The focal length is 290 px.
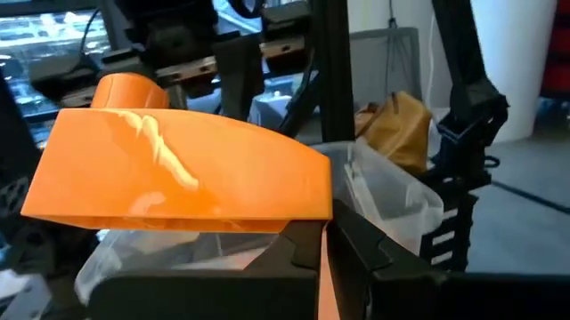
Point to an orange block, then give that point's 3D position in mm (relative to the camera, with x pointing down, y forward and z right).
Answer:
(178, 169), at (2, 91, -34)

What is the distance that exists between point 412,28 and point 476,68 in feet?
2.887

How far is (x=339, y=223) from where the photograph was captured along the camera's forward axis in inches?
3.24

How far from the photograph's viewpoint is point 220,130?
94 mm

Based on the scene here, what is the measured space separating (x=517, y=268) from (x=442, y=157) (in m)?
1.211

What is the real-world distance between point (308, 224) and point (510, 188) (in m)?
2.355

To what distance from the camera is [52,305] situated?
0.331m

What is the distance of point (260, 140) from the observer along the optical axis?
9.4 cm

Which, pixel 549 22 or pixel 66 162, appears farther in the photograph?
pixel 549 22

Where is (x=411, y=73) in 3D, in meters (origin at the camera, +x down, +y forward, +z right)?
(-0.387, 1.238, 0.537)

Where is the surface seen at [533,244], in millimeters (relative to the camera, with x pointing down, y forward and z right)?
(411, 1438, 1242)

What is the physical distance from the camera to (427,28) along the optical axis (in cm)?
259.1

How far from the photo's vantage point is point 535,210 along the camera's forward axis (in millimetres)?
1678

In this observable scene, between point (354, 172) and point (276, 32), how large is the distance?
0.209 metres

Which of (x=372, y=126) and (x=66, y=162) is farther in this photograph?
(x=372, y=126)

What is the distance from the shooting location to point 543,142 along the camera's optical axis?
2.443 m

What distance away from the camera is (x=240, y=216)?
0.087m

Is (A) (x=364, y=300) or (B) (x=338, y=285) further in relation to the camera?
(B) (x=338, y=285)
